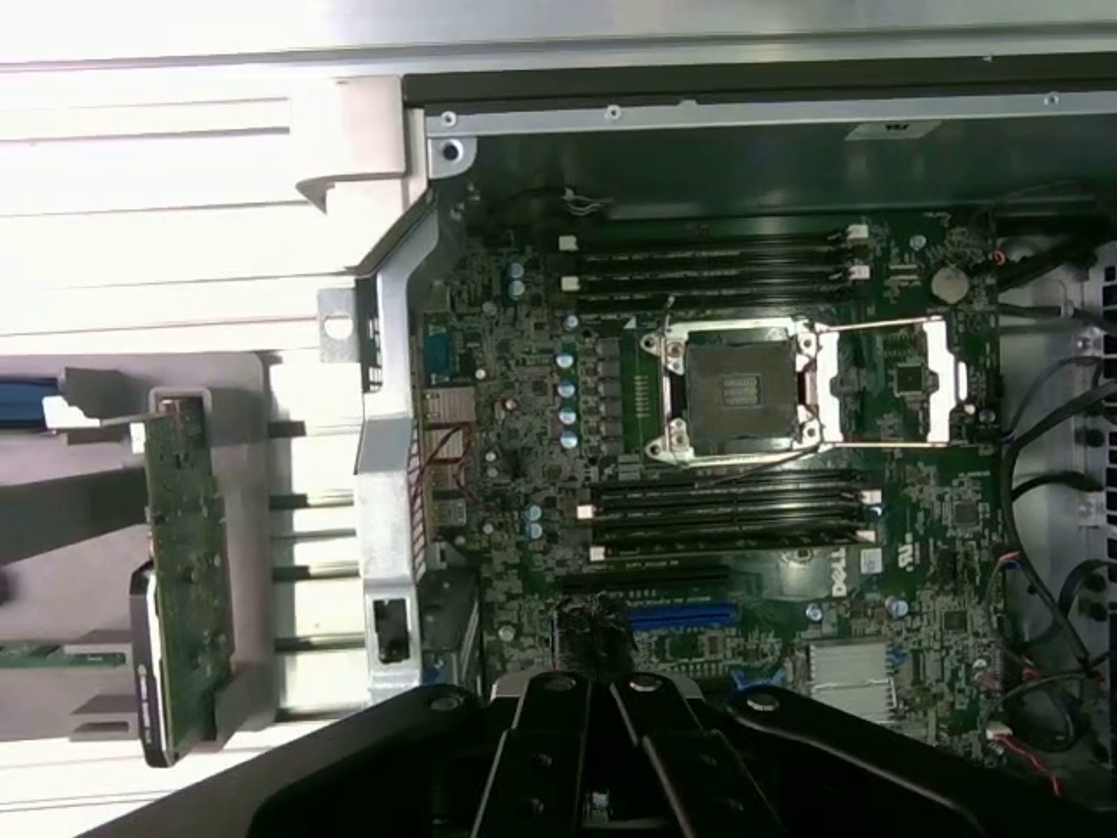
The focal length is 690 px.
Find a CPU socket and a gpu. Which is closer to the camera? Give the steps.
CPU socket: pixel (751, 393), depth ≈ 36.0 cm
Gpu: pixel (185, 559), depth ≈ 31.3 cm
Comparison: 31.3 < 36.0
Closer to the camera: gpu
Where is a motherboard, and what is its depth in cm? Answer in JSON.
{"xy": [733, 526], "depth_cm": 36.3}
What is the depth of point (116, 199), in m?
0.367
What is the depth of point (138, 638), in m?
0.296
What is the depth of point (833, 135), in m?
0.231
